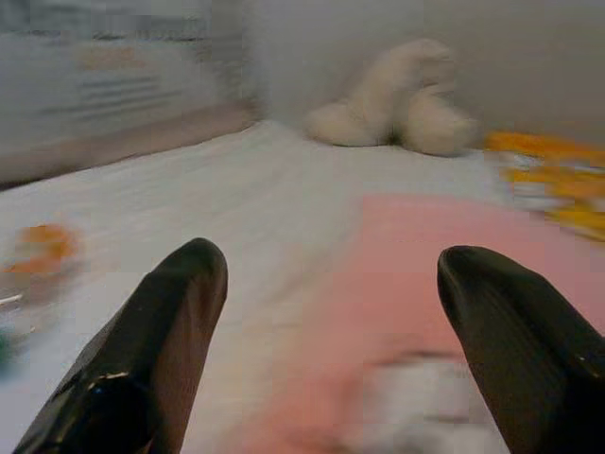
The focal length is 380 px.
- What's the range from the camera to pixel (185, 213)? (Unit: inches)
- 23.7 inches
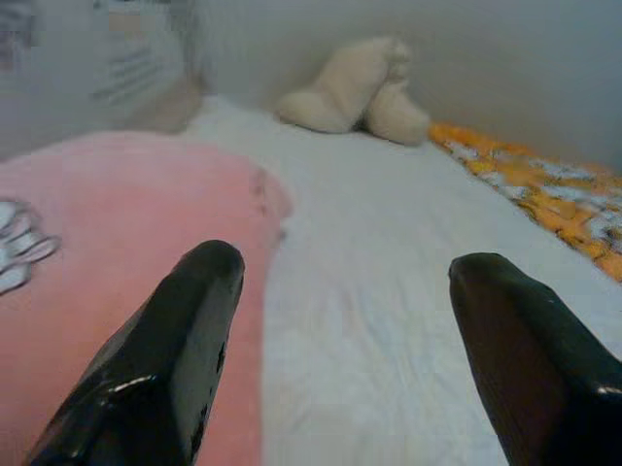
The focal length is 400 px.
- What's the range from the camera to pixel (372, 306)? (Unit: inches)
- 17.1 inches
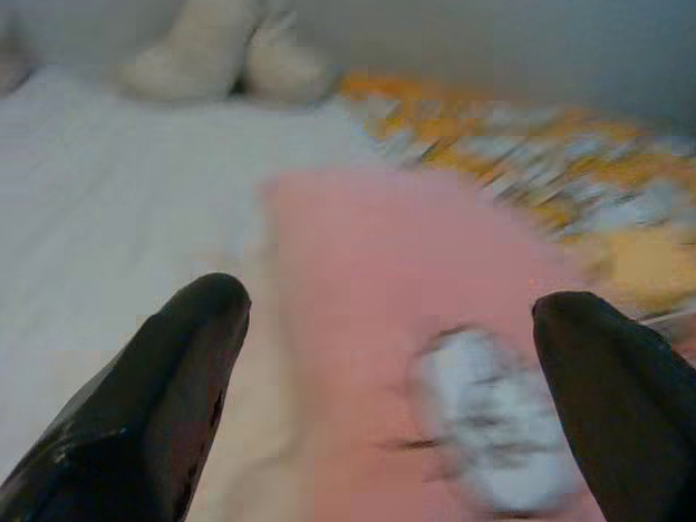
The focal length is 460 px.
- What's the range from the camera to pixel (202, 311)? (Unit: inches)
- 3.3 inches
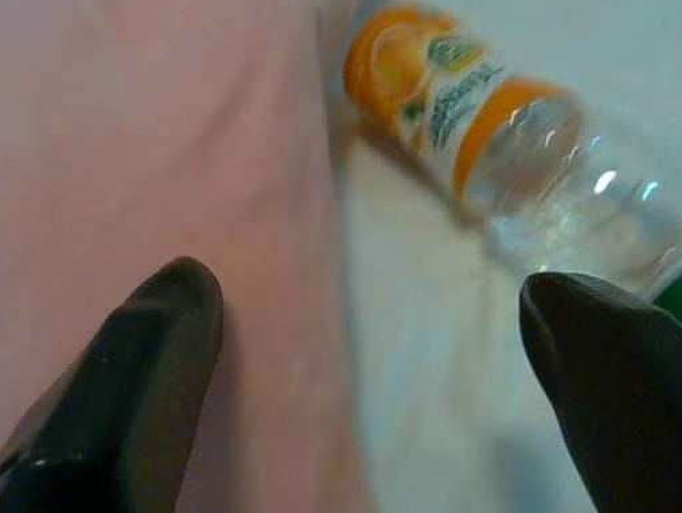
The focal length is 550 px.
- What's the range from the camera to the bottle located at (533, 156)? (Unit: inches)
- 7.4 inches
